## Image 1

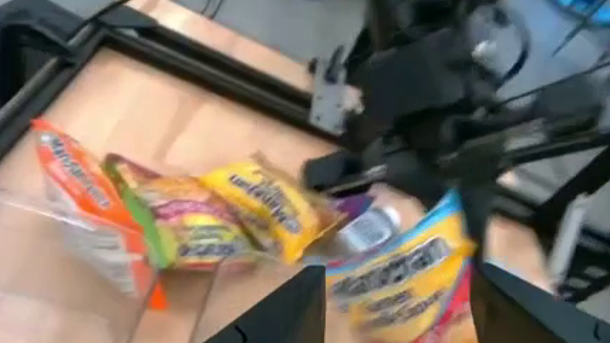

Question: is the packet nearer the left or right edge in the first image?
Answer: right

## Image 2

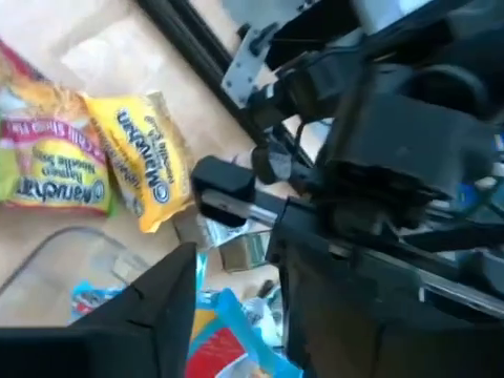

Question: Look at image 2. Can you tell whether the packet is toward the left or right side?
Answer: left

